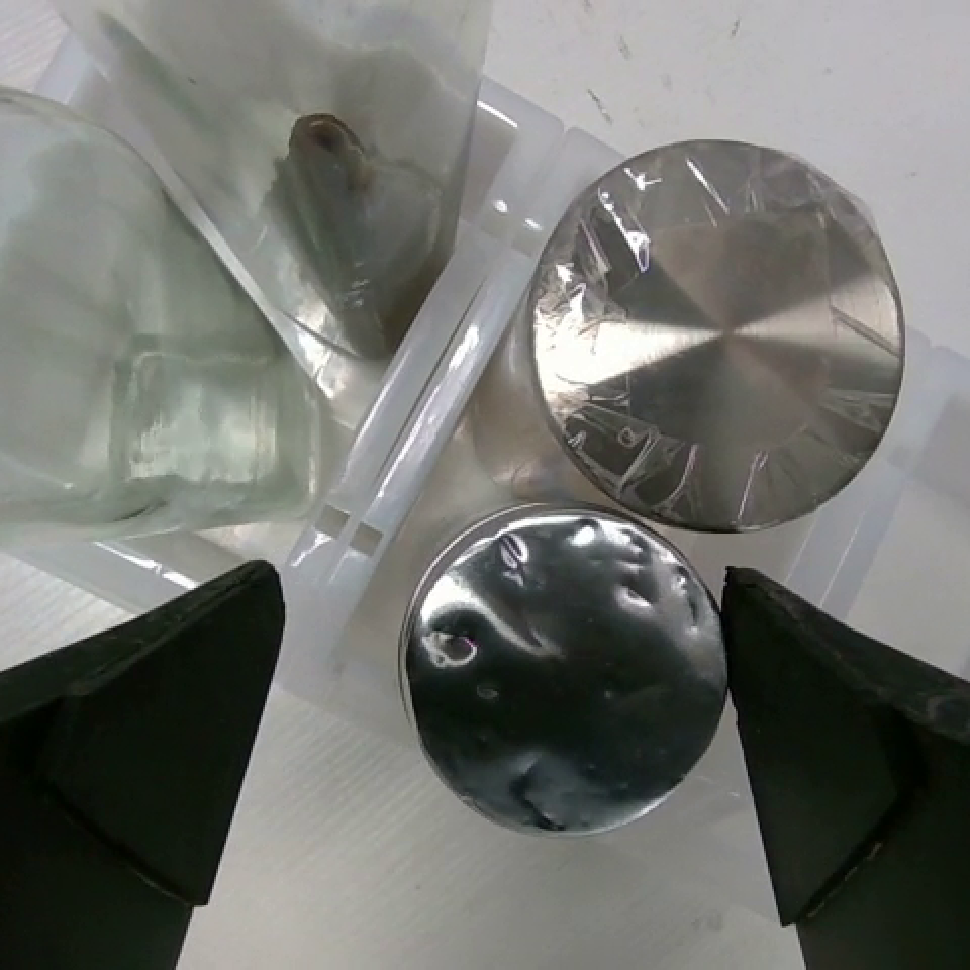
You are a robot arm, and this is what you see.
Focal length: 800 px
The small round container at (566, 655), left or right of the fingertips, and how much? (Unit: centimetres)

right 1.2 cm

